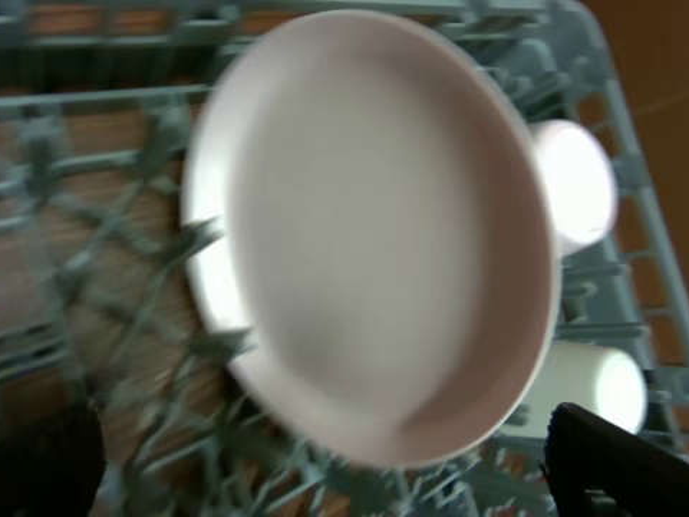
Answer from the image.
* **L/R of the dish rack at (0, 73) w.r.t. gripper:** left
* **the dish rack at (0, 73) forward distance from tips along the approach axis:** 16 centimetres
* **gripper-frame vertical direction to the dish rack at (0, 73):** up
